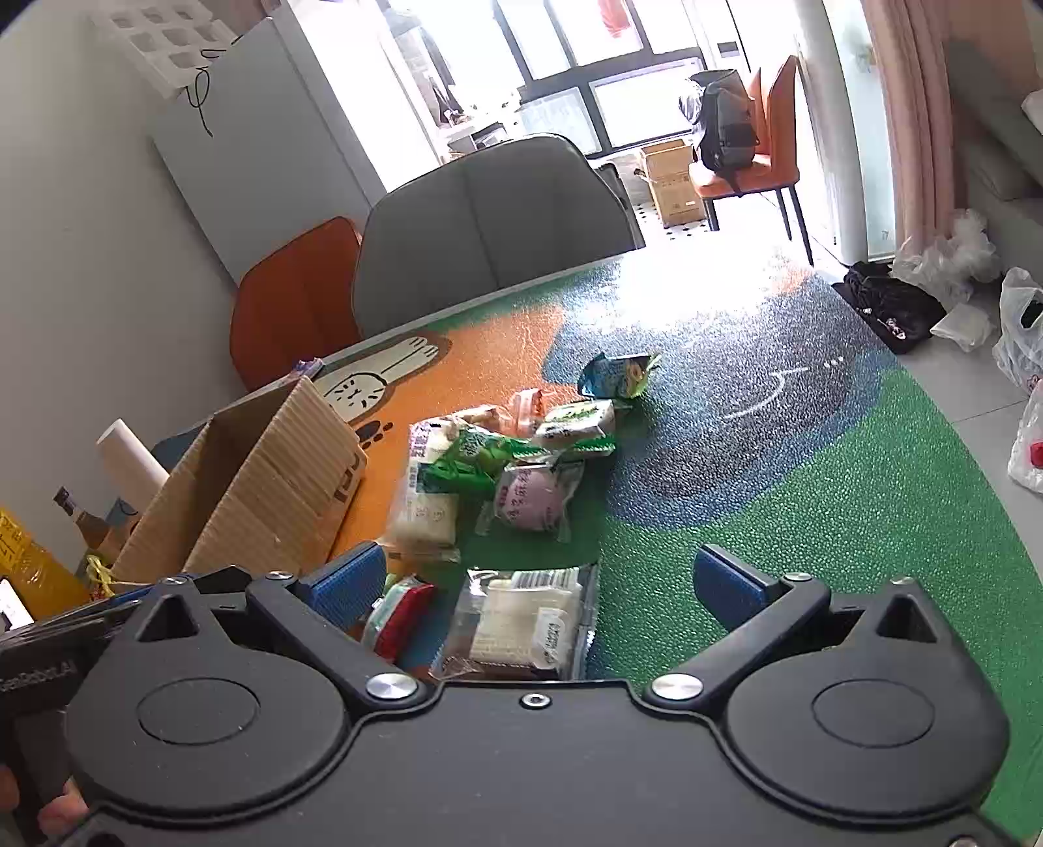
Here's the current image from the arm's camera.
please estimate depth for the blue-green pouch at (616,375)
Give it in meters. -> 0.351 m
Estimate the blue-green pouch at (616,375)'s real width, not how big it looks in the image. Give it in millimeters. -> 33 mm
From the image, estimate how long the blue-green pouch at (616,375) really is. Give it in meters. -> 0.052 m
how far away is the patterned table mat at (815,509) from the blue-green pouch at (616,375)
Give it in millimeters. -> 173 mm
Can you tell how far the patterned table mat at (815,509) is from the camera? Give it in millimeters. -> 231 mm
